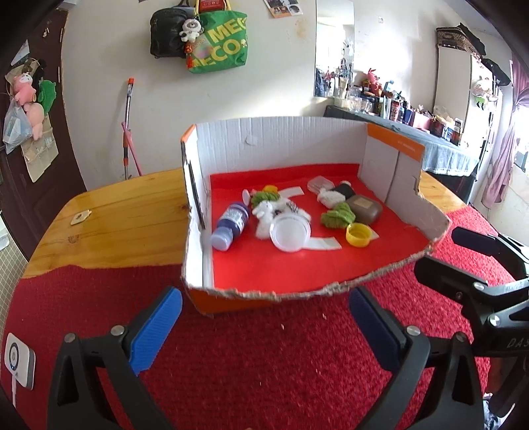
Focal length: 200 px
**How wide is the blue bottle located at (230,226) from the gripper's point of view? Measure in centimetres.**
2.8 cm wide.

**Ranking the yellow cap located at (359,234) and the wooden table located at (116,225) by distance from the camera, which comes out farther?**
The wooden table, it's more distant.

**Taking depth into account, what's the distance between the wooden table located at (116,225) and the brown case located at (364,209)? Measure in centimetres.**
Just about 35.9 cm.

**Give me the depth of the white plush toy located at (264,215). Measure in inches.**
Its depth is about 8.7 in.

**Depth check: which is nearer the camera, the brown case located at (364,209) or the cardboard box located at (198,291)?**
The cardboard box is closer.

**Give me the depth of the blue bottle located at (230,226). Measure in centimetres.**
20.7 cm, roughly.

